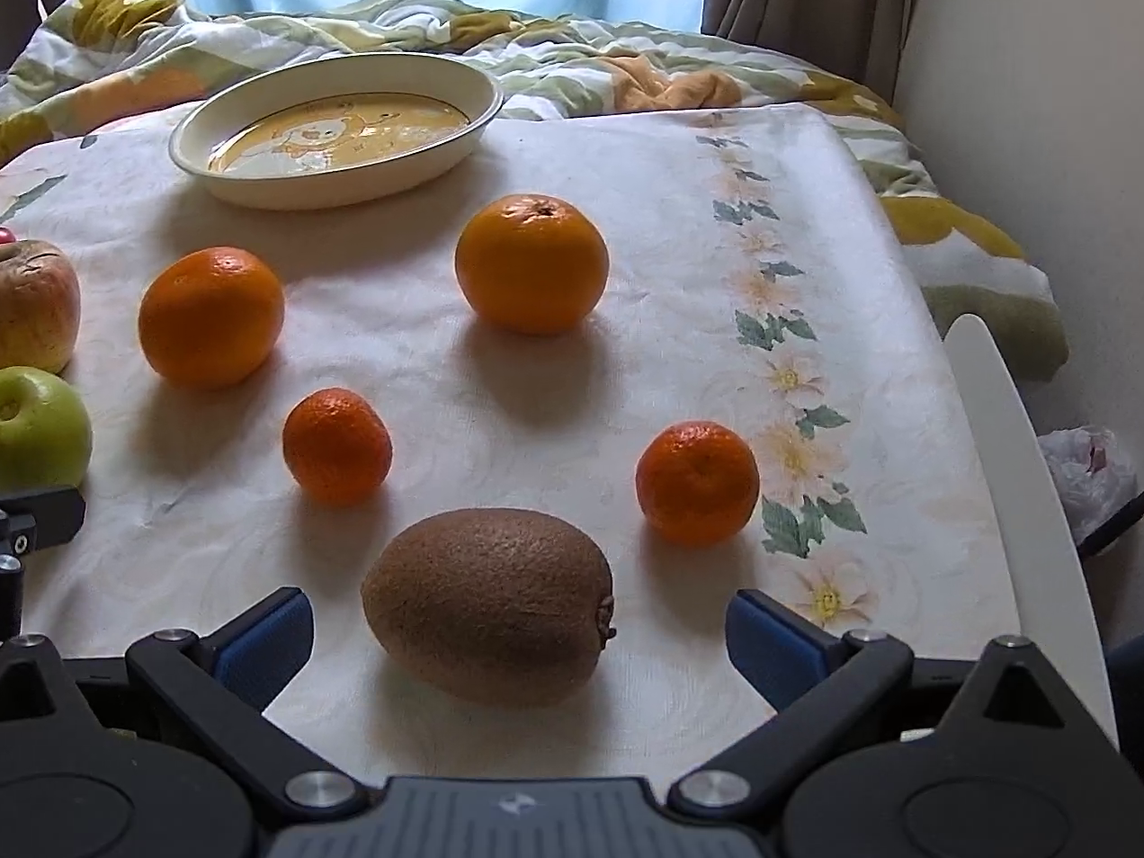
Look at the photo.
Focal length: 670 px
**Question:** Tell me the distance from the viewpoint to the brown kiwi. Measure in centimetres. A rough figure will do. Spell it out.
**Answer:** Fourteen centimetres

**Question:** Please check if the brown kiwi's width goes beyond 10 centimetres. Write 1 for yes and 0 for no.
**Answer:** 0

